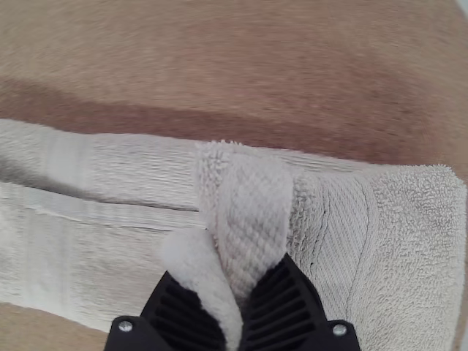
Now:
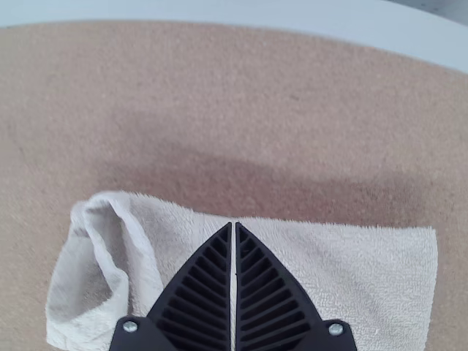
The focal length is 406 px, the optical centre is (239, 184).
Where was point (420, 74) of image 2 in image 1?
out of view
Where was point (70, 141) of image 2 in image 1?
out of view
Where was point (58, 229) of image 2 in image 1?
out of view
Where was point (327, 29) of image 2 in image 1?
out of view
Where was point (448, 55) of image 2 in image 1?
out of view
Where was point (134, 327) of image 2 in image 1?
on the gripper
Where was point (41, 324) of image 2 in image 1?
out of view
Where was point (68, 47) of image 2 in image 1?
out of view
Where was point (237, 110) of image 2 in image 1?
[109, 13]
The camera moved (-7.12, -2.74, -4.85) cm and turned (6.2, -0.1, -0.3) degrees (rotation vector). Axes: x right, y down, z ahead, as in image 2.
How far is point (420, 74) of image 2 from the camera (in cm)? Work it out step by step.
Match in image 1: out of view, so can't triangulate
Estimated depth: about 26.3 cm
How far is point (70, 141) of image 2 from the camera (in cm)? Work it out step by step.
Match in image 1: out of view, so can't triangulate
Estimated depth: about 25.1 cm
